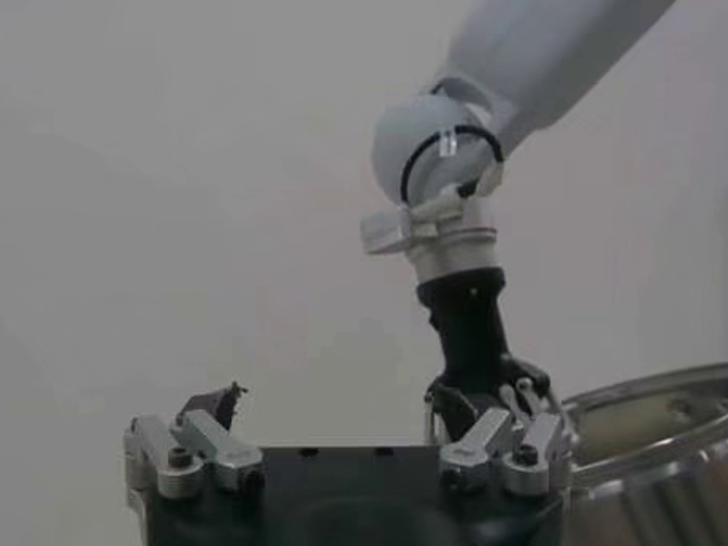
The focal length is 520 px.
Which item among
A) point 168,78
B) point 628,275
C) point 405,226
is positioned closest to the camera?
point 405,226

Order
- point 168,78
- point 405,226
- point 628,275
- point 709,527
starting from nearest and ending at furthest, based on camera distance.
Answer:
1. point 709,527
2. point 405,226
3. point 168,78
4. point 628,275

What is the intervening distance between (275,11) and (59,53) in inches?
13.12

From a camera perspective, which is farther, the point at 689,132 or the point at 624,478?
the point at 689,132

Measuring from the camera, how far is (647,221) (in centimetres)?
98.1

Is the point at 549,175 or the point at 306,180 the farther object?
the point at 549,175

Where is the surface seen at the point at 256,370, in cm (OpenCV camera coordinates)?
(-14.8, 13.2, 69.7)

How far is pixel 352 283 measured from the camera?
768mm

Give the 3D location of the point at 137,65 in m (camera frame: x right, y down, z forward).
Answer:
(-0.337, -0.307, 0.741)

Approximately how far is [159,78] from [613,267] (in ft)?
2.606

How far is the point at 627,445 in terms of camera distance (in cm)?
52.0

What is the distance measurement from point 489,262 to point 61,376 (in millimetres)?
546

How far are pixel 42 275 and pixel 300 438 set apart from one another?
40.4 cm

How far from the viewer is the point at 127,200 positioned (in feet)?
2.284

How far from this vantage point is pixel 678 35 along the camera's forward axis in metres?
1.095

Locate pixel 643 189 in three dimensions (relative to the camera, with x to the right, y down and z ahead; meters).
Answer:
(0.501, -0.150, 0.997)

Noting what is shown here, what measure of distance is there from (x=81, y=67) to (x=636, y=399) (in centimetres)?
81.1

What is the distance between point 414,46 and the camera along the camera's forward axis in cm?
88.3

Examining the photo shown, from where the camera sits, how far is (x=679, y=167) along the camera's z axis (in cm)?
103.9

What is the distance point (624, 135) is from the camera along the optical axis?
3.322ft

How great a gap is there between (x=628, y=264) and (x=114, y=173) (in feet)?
2.765

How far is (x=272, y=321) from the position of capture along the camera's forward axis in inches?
28.31

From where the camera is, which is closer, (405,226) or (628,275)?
(405,226)
